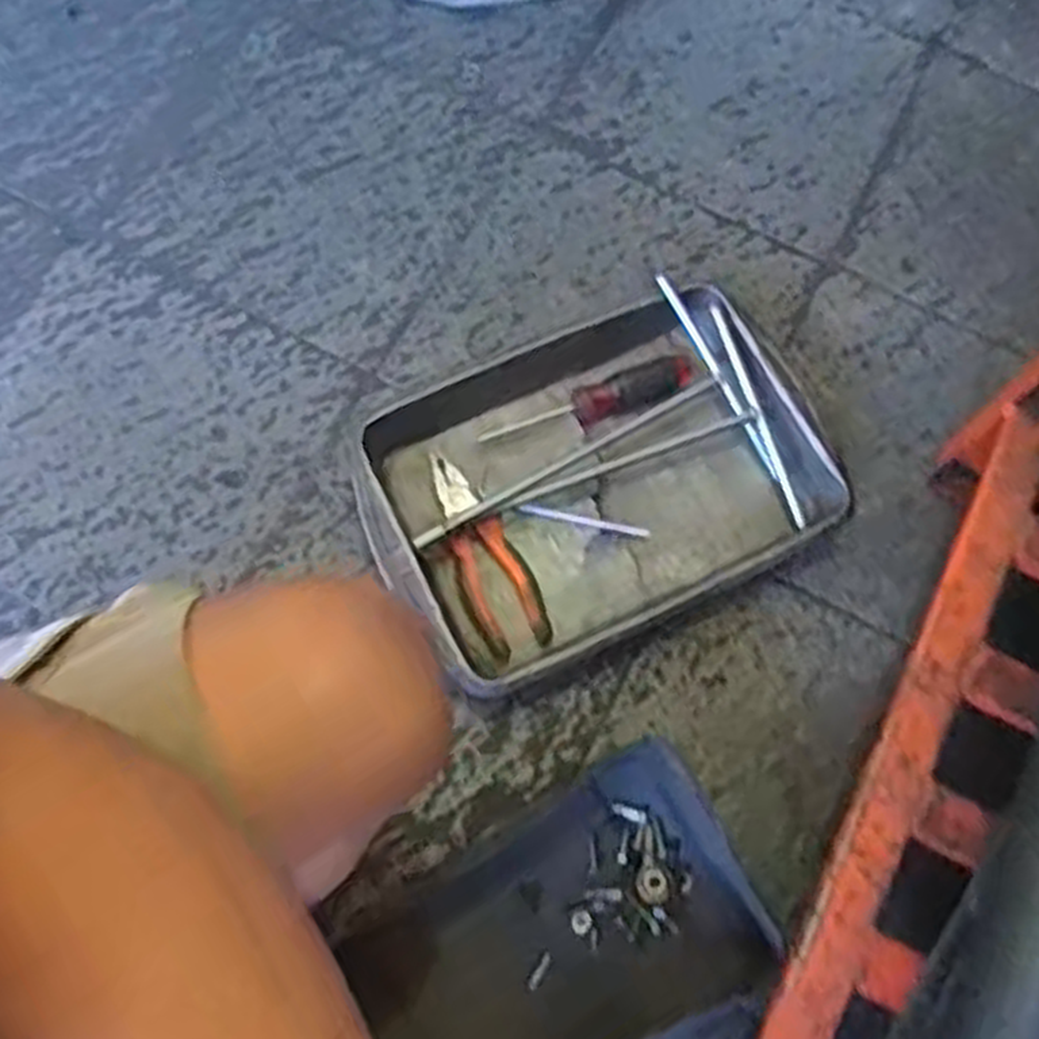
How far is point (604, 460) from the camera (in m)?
0.778
